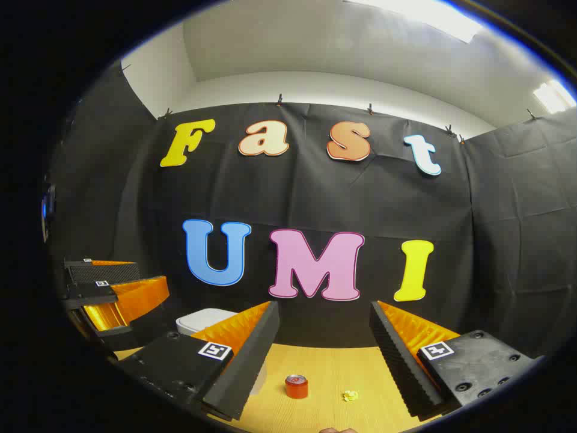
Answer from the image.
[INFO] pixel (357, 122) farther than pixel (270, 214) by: 129 mm
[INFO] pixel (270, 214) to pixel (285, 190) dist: 132 mm
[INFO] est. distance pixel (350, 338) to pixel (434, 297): 484 mm
